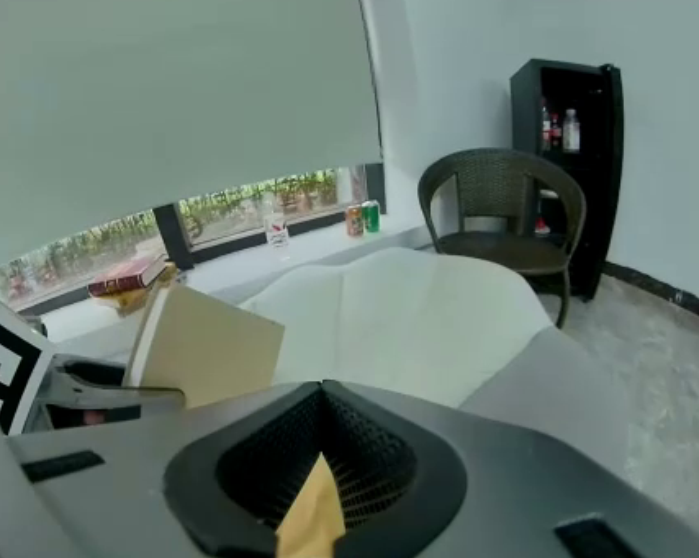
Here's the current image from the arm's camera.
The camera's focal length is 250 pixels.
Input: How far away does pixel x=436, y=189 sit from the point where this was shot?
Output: 83.8 centimeters.
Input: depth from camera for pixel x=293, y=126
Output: 75.6 centimeters.
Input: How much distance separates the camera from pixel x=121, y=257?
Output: 76.6 centimeters.
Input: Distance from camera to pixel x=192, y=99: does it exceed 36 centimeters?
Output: Yes.
